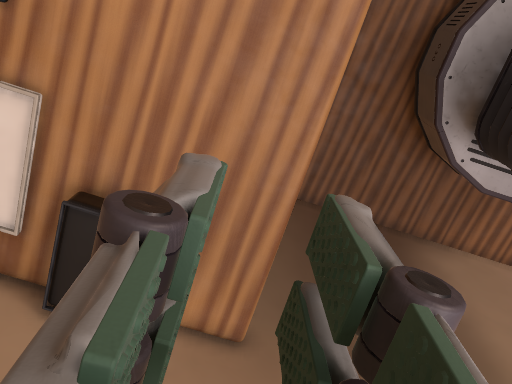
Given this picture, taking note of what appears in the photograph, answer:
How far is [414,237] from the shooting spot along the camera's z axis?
1.541 m

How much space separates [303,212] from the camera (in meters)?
1.431

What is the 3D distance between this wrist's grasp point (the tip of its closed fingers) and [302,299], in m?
0.019

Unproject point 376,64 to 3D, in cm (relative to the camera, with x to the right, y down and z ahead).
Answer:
(35.4, -37.5, 137.6)

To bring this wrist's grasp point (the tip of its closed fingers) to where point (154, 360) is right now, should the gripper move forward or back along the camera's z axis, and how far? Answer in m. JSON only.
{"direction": "back", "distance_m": 0.025}

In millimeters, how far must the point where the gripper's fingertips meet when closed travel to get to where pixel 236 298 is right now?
629

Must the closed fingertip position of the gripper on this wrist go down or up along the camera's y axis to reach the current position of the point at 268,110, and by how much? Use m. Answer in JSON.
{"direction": "up", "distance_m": 0.135}

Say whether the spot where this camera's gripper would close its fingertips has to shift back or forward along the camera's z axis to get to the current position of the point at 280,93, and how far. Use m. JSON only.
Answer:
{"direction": "forward", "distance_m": 0.500}

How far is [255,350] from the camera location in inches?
30.43

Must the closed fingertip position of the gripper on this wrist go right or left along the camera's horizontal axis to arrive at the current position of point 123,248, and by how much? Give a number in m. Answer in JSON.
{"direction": "left", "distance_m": 0.019}

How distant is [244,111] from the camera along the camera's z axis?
0.637 metres

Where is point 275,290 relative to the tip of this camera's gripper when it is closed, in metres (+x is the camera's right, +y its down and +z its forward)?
(0.041, 0.179, 0.838)

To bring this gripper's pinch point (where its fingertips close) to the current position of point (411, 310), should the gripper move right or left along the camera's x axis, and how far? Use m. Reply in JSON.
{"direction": "right", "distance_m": 0.029}

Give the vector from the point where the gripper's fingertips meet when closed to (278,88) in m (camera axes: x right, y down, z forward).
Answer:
(0.031, -0.162, 0.498)

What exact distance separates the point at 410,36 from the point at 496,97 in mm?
348

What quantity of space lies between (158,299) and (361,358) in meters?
0.042

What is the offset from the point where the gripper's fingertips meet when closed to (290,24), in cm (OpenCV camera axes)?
(4.5, -23.8, 46.9)

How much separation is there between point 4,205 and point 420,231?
4.142 ft

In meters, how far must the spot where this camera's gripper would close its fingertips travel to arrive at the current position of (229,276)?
0.609

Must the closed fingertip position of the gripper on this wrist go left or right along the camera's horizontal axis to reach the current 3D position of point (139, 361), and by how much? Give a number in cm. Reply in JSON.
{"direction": "left", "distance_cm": 2.2}
